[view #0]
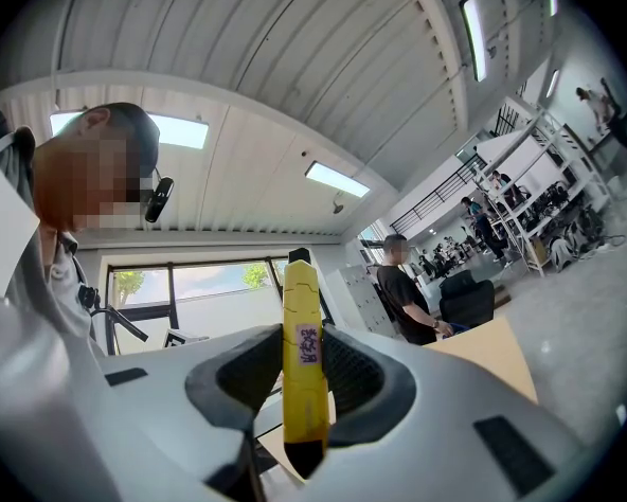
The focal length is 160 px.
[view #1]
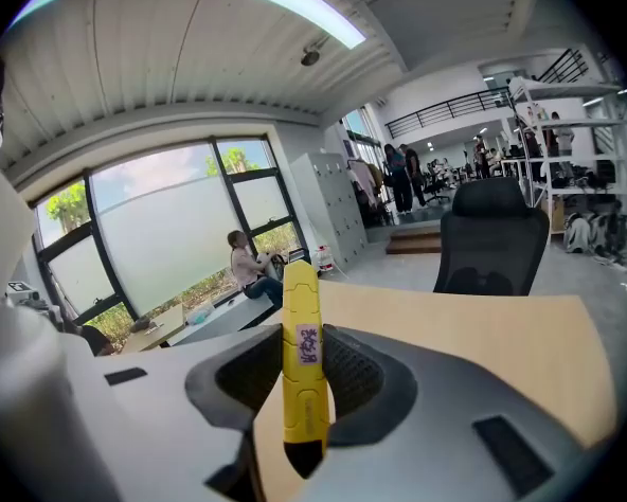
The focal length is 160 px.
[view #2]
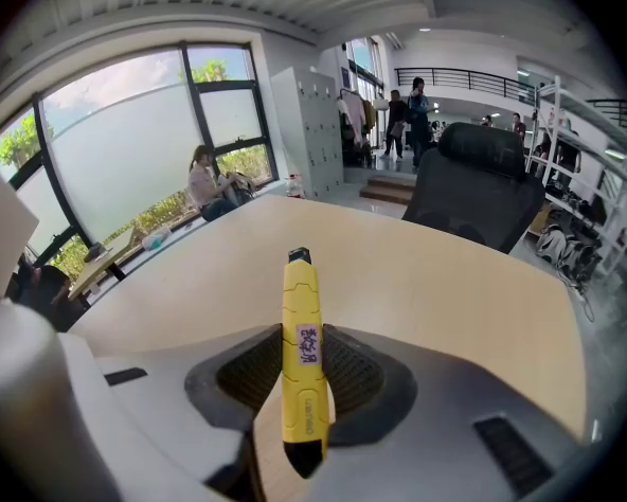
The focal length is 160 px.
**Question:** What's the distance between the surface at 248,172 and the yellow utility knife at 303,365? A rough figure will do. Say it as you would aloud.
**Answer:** Two hundred twenty-nine centimetres.

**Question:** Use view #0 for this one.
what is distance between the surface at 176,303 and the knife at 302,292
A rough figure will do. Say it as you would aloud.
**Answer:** Two hundred thirty-nine centimetres.

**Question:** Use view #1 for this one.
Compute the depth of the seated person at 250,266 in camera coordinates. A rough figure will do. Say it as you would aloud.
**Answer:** One hundred fifty-nine centimetres.

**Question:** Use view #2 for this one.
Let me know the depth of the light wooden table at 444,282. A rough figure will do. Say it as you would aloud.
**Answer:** Nineteen centimetres.

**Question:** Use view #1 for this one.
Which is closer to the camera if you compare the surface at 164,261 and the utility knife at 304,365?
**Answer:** The utility knife at 304,365.

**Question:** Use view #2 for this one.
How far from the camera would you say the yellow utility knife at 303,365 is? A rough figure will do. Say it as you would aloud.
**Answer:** Nine centimetres.

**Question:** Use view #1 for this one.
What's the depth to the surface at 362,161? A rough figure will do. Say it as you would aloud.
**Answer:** Two hundred eighty-one centimetres.

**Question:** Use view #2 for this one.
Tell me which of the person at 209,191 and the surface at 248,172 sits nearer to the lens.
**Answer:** The person at 209,191.

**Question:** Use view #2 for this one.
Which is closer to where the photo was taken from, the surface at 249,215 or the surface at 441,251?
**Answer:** The surface at 441,251.

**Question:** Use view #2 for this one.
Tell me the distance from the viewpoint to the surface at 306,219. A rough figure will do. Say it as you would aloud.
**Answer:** Thirty-seven centimetres.

